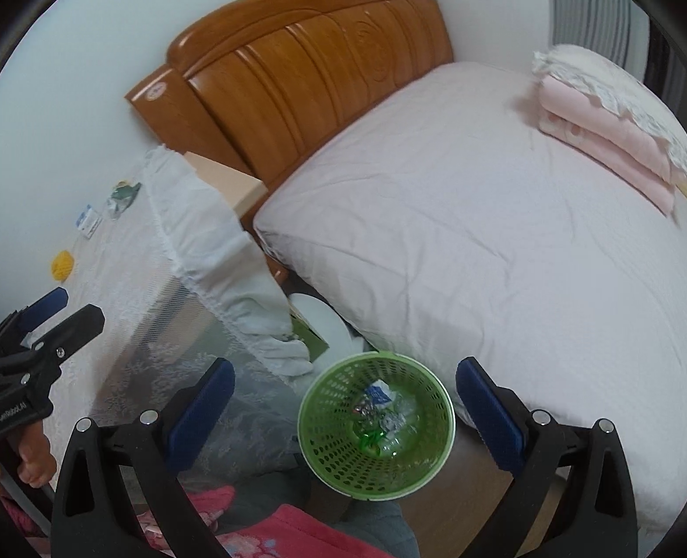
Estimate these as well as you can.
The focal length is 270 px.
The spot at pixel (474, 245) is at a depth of 52.8 cm.
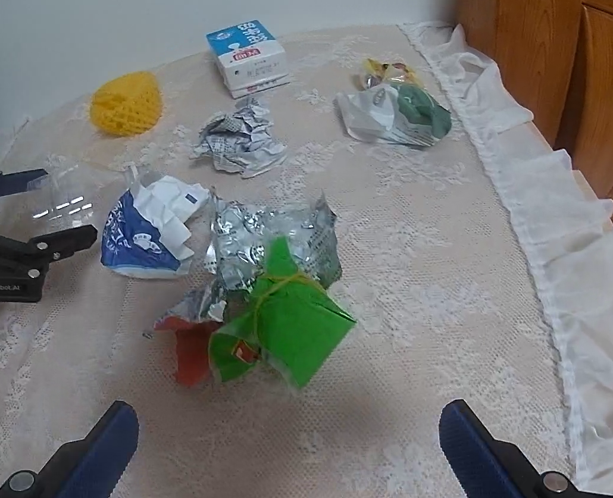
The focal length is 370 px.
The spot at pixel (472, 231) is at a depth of 24.1 cm.
